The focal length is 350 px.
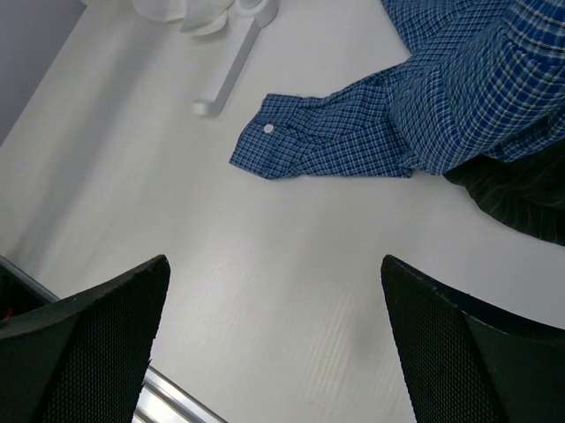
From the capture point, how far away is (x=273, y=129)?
16.41 inches

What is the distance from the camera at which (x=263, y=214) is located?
1.324 ft

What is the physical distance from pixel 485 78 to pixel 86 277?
496 mm

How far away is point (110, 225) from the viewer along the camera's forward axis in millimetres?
480

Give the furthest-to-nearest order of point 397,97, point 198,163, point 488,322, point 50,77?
point 50,77 → point 198,163 → point 397,97 → point 488,322

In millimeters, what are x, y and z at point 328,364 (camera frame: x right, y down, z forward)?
(45, 144, 331)

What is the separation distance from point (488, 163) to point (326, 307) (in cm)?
19.8

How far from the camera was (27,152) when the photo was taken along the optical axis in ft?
1.967

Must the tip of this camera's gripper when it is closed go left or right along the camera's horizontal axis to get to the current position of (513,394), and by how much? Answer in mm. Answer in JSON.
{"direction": "right", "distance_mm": 48}

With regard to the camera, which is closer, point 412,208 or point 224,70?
point 412,208

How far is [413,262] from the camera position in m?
0.333

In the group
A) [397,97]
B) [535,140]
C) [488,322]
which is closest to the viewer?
[488,322]

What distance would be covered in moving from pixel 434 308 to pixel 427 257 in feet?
0.819

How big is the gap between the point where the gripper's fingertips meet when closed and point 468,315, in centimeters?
8.1

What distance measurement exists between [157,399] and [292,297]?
0.188m

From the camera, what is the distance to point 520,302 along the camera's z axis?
0.295m

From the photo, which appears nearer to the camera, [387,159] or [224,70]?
[387,159]

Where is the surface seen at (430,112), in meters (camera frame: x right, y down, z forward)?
(0.098, -0.068, 0.227)

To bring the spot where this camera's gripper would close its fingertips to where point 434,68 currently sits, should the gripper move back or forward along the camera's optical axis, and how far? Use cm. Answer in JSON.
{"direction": "forward", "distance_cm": 8.5}

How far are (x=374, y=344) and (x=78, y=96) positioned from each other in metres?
0.616

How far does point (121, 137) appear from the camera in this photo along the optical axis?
526 mm

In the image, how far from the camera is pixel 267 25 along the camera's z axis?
49.6 centimetres

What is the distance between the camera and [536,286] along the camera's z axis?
29.4 centimetres

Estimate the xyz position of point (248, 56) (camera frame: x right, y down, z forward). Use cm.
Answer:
(-4.8, -22.5, 49.0)

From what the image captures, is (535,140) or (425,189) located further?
(425,189)

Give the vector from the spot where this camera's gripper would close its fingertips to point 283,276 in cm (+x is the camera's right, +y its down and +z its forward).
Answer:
(0.5, 4.6, 22.4)

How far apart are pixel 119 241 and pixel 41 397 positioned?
42.9cm
